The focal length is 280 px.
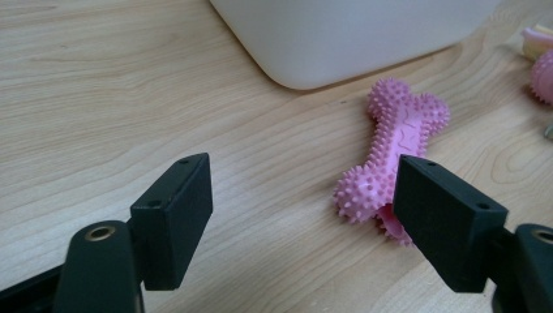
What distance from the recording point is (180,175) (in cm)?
8.6

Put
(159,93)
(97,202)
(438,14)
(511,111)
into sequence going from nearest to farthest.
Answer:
(97,202) < (159,93) < (438,14) < (511,111)

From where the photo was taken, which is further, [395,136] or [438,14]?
[438,14]

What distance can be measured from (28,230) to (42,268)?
0.069 ft

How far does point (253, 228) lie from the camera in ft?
0.510

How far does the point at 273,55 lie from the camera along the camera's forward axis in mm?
191

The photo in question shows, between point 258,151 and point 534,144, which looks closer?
point 258,151

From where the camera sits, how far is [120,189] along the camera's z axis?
153mm

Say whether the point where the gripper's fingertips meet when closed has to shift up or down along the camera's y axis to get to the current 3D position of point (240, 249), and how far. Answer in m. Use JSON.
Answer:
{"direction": "down", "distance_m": 0.041}

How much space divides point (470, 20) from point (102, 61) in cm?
30.7

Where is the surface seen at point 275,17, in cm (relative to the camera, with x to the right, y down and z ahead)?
(-0.1, -8.5, 17.2)

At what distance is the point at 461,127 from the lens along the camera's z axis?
23.1 centimetres

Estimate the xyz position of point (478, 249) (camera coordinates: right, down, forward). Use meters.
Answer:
(0.049, 0.023, 0.069)

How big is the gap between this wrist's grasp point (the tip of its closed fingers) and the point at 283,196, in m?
0.058

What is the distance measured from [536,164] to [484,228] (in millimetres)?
219

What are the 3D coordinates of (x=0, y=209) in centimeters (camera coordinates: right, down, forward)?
(-13.4, 2.6, 13.7)

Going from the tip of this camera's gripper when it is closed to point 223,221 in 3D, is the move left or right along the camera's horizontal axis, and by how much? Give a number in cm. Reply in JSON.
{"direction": "left", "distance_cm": 3.9}

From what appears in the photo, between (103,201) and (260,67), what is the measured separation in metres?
0.145

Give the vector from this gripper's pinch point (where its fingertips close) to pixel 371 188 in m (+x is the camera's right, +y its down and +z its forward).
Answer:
(0.042, 0.010, 0.041)

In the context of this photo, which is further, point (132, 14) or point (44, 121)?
point (132, 14)

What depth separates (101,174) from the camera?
0.509 ft

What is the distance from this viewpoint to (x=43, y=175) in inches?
5.87

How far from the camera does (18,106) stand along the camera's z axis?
167 millimetres

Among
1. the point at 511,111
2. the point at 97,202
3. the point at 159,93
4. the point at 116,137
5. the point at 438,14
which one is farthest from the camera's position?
the point at 511,111

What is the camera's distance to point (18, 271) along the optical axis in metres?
0.125

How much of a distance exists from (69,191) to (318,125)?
0.155m

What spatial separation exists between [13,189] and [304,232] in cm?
15.2
